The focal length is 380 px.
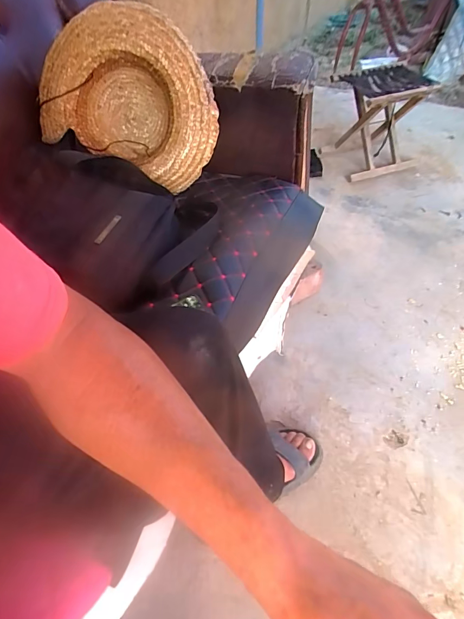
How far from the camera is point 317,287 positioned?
1064mm

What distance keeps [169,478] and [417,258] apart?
1.135m

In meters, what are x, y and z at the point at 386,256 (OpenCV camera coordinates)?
(0.474, -0.162, 1.181)

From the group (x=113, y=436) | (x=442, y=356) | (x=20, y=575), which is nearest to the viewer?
(x=113, y=436)

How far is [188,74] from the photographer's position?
712mm

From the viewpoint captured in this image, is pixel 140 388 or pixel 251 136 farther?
pixel 251 136

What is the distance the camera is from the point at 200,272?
67.0 cm

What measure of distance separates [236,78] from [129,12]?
0.716 feet

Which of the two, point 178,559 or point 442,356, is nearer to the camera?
point 178,559

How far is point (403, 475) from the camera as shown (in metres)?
0.773

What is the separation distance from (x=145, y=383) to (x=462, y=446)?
0.795 m

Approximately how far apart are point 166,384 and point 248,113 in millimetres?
715

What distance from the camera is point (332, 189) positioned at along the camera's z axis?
1430 millimetres

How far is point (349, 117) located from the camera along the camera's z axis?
188.9 centimetres

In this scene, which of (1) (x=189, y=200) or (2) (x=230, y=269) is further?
(1) (x=189, y=200)

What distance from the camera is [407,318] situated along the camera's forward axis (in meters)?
1.020

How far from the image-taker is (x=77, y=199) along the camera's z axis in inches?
28.14

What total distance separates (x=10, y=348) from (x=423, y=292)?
1066 mm

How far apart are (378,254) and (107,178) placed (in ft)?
2.726

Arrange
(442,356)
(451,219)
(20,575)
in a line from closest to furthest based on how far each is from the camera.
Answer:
(20,575)
(442,356)
(451,219)

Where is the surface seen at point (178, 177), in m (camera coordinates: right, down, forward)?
(-0.111, -0.274, 0.797)

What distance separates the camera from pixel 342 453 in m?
0.806

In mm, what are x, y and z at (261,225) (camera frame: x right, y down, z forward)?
(56, -163, 744)
